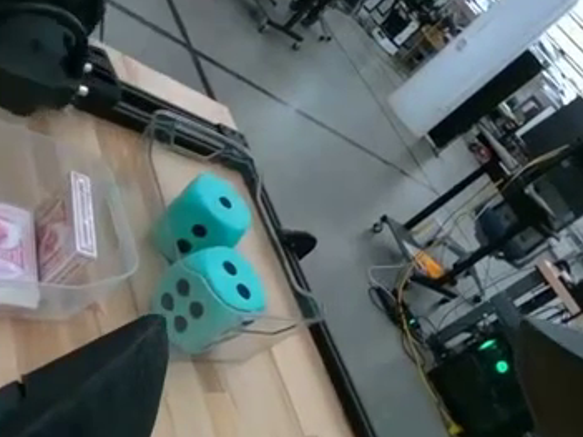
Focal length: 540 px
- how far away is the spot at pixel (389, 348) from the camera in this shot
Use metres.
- 2.98 metres
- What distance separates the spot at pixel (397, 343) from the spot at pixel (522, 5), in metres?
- 3.07 metres
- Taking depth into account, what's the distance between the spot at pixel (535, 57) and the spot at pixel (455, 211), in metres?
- 1.83 metres
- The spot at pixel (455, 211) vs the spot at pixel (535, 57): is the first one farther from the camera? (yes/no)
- no
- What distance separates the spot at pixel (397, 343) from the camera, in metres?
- 3.08 metres
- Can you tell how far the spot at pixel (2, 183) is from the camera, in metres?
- 0.51 metres
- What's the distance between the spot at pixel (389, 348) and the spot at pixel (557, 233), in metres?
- 1.31 metres
